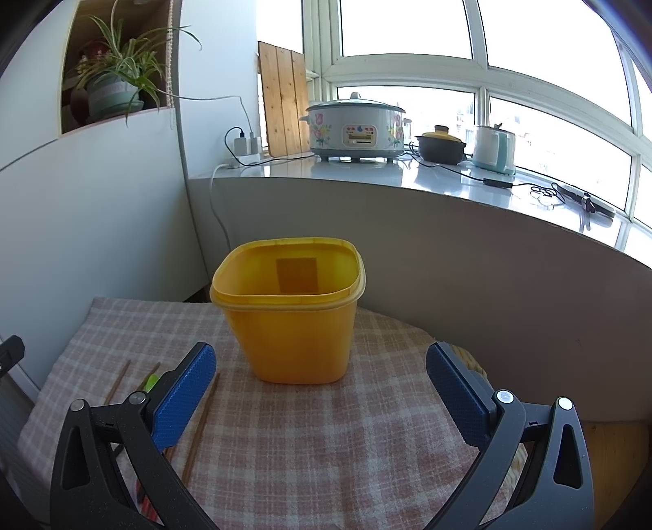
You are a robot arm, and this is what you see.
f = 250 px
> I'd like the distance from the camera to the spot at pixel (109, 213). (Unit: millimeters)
383 millimeters
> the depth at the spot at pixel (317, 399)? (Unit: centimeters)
25.4 centimeters
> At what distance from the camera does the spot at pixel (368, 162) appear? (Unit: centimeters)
57.7 centimeters
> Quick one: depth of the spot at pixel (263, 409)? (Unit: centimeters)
24.3 centimeters
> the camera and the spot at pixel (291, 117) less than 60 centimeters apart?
No
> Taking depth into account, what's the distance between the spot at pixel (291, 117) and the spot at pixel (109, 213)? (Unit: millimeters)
683 millimeters
